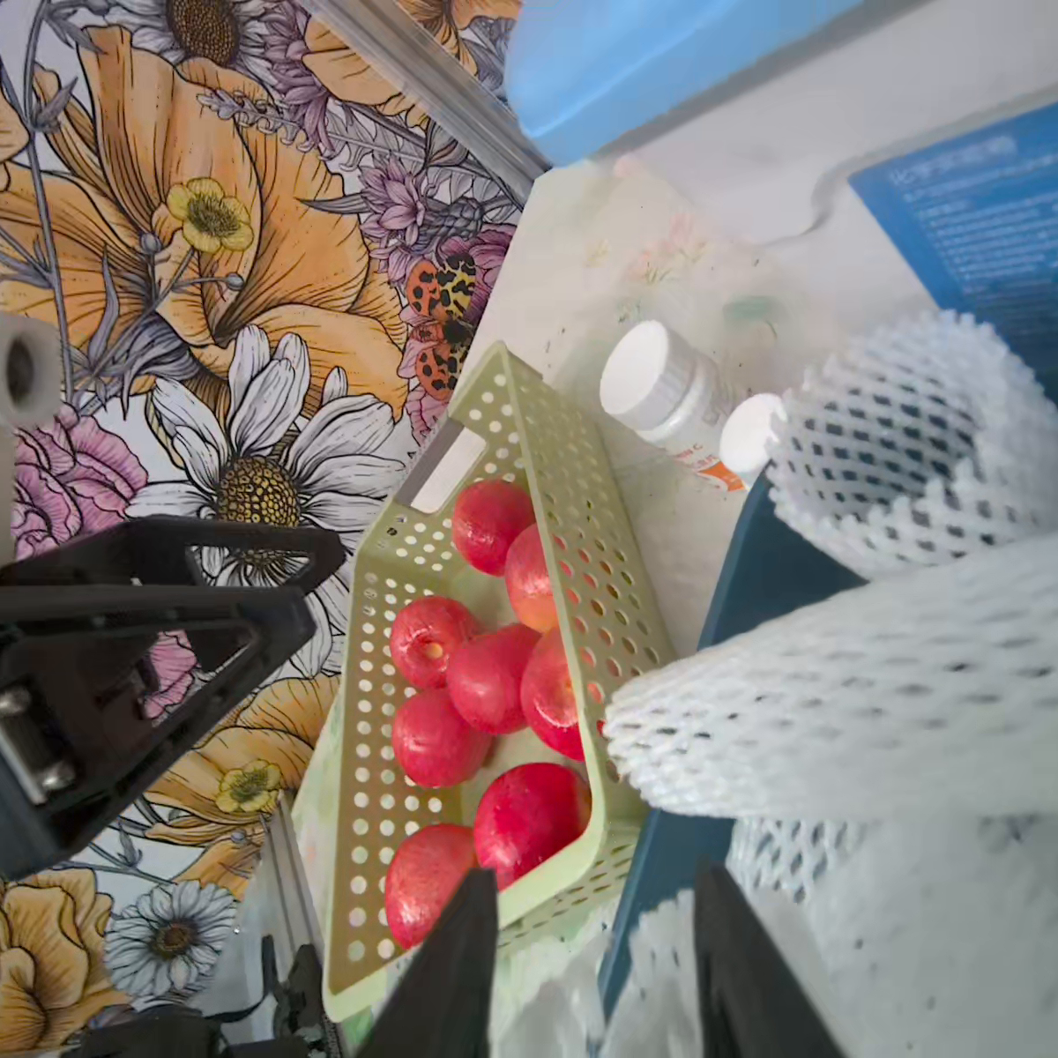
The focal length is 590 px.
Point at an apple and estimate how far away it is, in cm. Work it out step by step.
Pixel: (495, 509)
Opposite edges: (465, 558), (512, 484)
Size in pixels = sqrt((512 - 465)^2 + (558 - 484)^2) = 88 px
True size ≈ 5.5 cm
Distance = focal length * true size / size in pixels = 590 * 5.5 / 88 = 36.9 cm
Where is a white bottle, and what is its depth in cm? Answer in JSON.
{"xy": [666, 394], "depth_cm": 24.5}
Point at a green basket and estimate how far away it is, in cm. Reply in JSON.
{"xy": [542, 450], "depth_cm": 31.9}
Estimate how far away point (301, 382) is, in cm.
60.3
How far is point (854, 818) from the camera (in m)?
0.13
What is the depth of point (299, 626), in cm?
18.2
